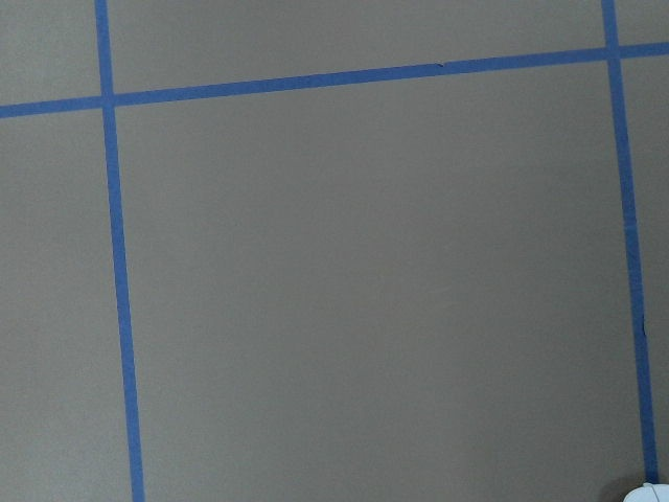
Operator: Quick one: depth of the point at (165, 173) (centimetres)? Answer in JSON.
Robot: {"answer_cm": 38.9}
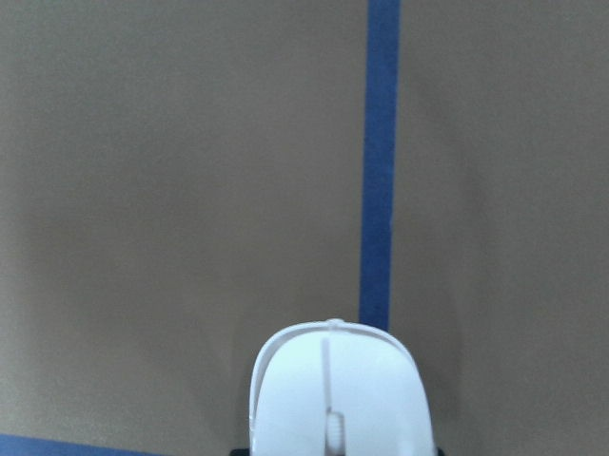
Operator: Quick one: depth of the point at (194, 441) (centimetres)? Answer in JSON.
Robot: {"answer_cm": 16.9}
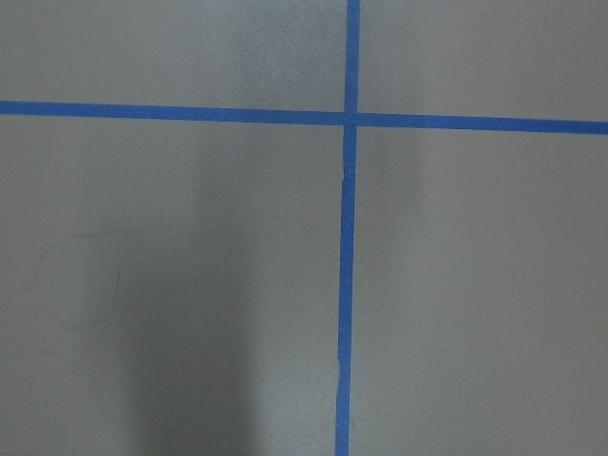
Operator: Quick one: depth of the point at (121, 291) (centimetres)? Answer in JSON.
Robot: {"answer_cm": 32.2}
